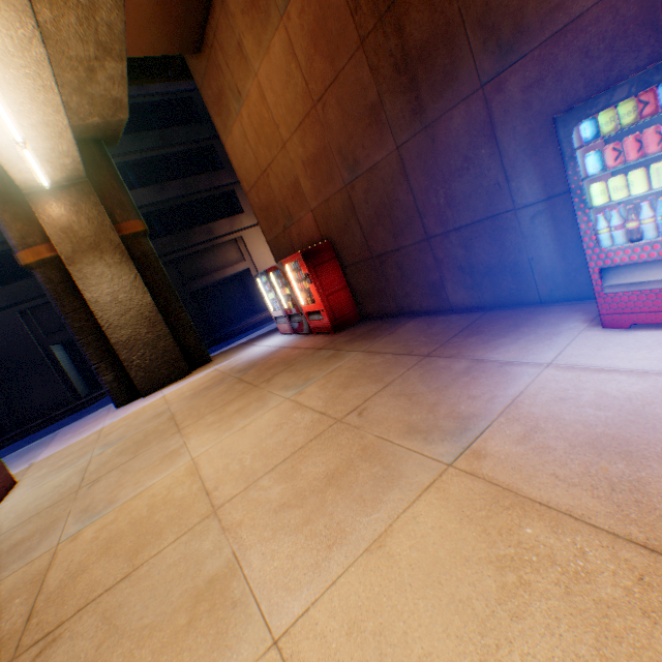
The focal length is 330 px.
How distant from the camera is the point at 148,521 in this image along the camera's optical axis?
3.31 m

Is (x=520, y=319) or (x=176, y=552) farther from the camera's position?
(x=520, y=319)

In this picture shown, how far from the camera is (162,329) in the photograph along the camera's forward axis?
10.1 meters

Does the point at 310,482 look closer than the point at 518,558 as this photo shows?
No

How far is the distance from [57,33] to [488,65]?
6.93 m

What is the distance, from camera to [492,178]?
4.28 meters

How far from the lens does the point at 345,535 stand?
2182 mm

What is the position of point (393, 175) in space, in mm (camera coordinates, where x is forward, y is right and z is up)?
(5488, 1038, 2581)

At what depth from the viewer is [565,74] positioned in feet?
10.9

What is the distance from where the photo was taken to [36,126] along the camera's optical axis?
6.52m

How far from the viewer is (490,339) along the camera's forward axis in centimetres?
408

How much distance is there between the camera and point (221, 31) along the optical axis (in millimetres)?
7441

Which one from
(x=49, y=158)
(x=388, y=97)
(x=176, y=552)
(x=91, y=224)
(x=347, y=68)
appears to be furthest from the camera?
(x=91, y=224)

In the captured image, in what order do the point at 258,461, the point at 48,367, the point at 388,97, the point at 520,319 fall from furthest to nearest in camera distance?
the point at 48,367, the point at 388,97, the point at 520,319, the point at 258,461

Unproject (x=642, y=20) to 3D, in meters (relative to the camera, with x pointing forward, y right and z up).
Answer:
(2.78, 2.62, 2.61)

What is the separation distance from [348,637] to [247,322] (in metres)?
21.3

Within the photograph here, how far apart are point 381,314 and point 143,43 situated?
26.9ft

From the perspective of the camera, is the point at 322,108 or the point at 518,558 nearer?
the point at 518,558

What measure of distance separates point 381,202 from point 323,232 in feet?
6.99

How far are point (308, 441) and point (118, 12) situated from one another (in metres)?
7.73

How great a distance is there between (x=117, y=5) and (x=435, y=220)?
6405mm

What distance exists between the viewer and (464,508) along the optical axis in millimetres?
2014

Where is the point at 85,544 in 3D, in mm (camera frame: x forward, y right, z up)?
(3385, -2512, -2184)
